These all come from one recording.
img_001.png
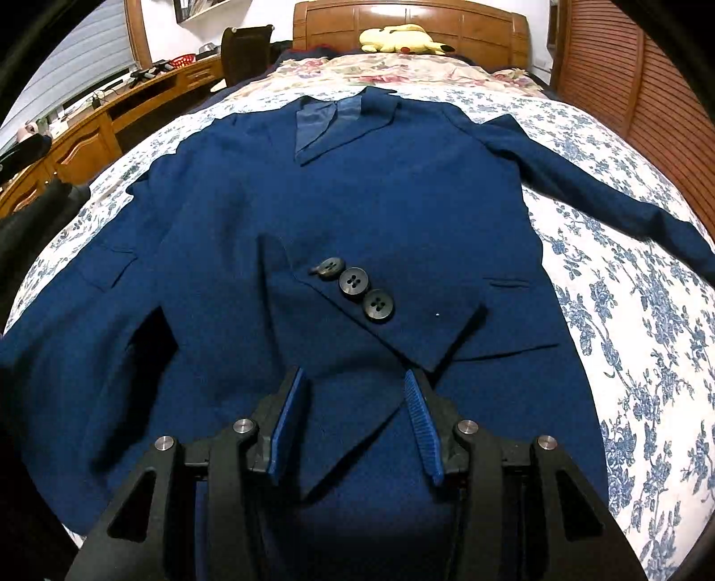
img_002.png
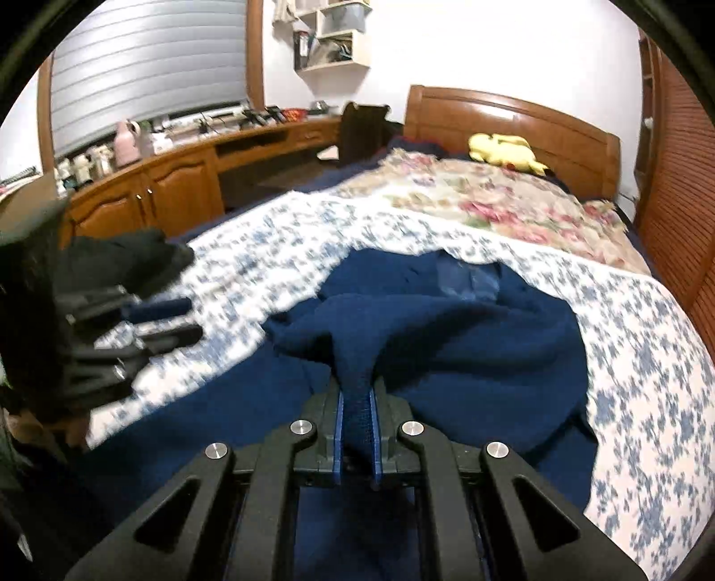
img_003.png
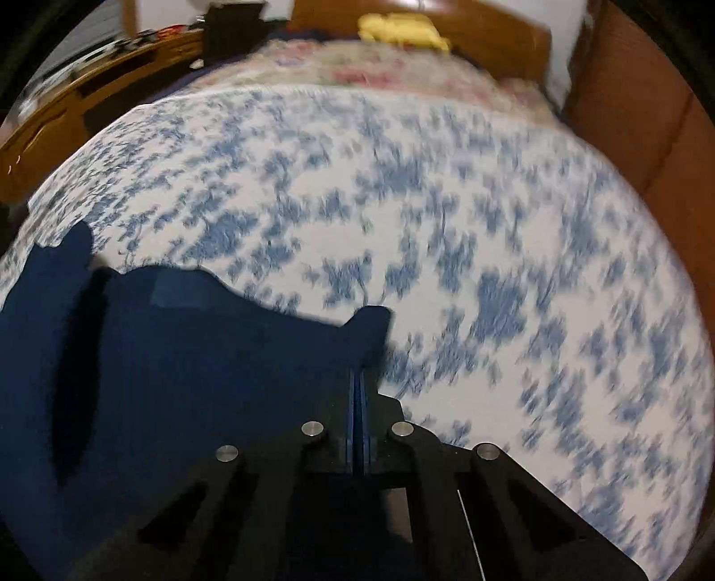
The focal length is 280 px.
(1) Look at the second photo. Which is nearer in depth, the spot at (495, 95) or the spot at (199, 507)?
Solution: spot at (199, 507)
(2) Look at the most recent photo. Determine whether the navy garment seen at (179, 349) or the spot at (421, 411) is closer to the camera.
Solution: spot at (421, 411)
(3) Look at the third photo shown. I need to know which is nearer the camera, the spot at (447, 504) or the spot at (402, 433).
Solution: spot at (447, 504)
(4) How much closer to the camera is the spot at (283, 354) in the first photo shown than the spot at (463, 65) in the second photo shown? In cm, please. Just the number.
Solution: 122.4
